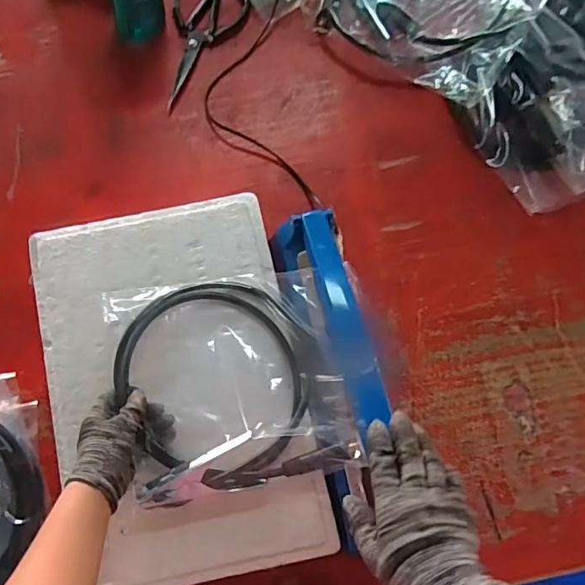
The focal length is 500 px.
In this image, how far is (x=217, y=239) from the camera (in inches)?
23.49

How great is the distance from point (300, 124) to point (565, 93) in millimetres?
341

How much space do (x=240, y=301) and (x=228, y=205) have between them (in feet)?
0.397

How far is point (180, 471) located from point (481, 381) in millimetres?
397

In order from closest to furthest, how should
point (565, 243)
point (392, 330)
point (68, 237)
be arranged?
point (68, 237), point (392, 330), point (565, 243)

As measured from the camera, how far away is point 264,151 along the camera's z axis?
2.338 ft

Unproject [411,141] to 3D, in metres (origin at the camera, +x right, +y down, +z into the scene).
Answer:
(0.156, -0.201, 0.744)

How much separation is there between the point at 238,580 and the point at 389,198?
0.526 m

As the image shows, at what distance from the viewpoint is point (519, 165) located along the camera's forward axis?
2.410ft

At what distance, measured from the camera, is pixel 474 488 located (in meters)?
0.609

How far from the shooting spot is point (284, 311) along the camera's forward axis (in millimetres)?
580

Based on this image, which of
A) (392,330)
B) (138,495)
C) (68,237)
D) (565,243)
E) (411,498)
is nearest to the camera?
(411,498)

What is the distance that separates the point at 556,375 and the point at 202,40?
657 mm

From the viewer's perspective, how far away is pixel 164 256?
578mm

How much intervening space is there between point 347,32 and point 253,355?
1.645 feet

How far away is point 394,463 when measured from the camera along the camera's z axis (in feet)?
1.372

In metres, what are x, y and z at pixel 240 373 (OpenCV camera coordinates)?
(-0.058, 0.088, 0.522)

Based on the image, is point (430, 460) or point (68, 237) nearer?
point (430, 460)

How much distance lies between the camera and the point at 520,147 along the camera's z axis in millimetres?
739

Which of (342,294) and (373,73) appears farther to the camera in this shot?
(373,73)

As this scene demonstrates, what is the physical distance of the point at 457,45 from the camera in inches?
29.92

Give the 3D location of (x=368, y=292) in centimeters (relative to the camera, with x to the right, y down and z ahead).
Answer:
(9.6, 0.4, 68.0)

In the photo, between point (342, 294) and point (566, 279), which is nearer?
point (342, 294)
